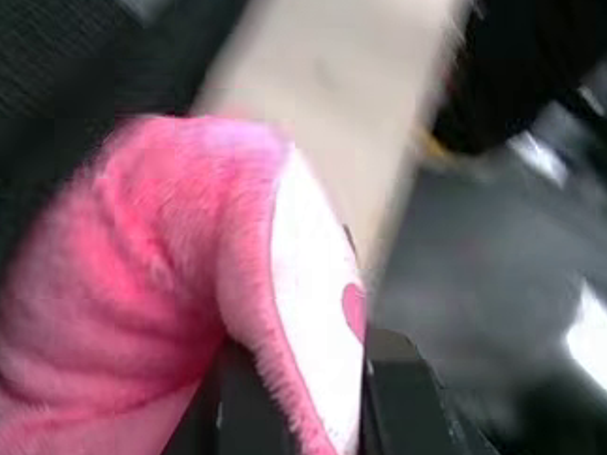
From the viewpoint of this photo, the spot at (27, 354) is 0.092 m away.
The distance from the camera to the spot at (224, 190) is 0.084 m.
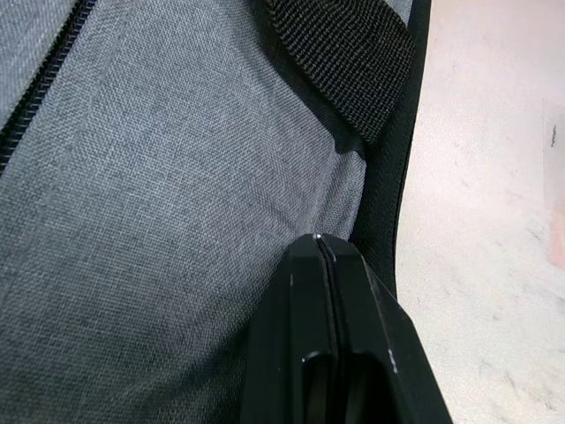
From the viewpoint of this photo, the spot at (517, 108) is 0.154 m away.
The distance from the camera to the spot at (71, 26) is 0.077 m.
